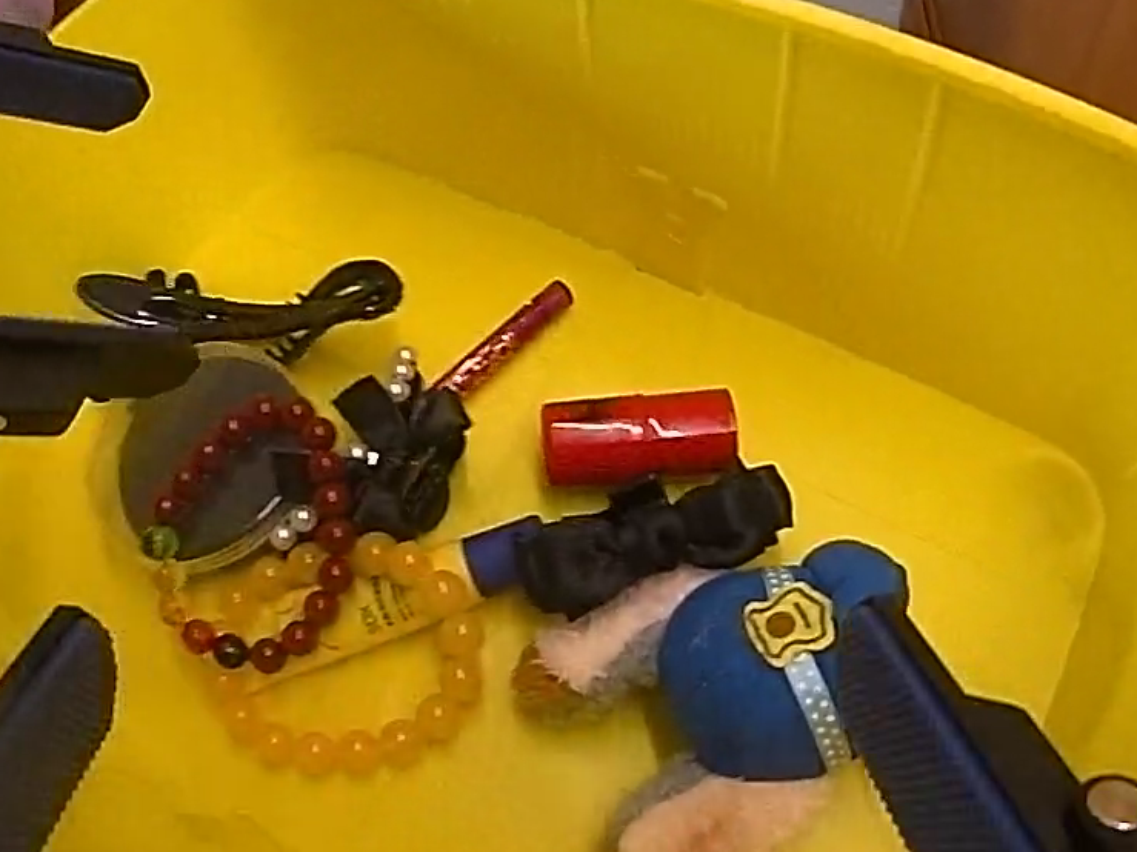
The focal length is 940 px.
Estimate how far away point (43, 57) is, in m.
0.167
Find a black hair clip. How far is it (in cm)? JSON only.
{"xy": [363, 288], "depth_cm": 28.2}
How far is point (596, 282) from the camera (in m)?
0.316
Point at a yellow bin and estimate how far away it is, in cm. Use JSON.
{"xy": [1005, 329], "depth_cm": 23.7}
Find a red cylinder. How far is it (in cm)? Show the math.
Location: (603, 440)
Edges: (542, 446), (738, 429)
Size in pixels = √((738 - 542)² + (446 - 429)²) = 197 px
Physical size ≈ 5.4 cm
Distance = focal length × physical size / size in pixels = 940 × 5.4 / 197 = 25.8 cm
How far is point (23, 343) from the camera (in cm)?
13.4
